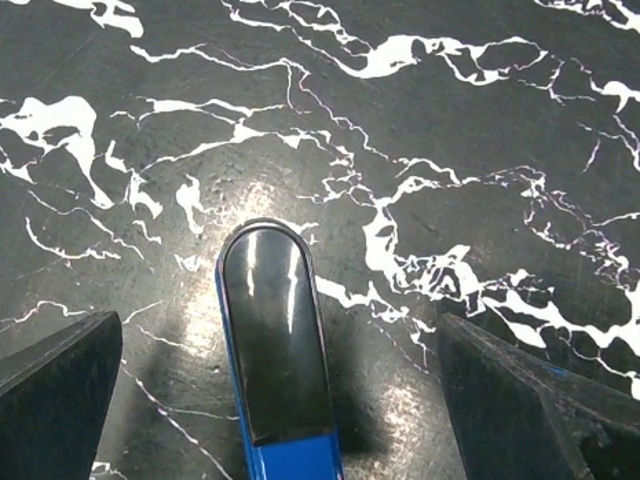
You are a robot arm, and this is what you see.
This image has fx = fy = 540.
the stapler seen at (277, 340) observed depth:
5.9 in
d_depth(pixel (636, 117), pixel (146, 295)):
1.4 in
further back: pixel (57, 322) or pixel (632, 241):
pixel (632, 241)
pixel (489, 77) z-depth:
9.3 in
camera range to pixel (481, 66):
9.3 in
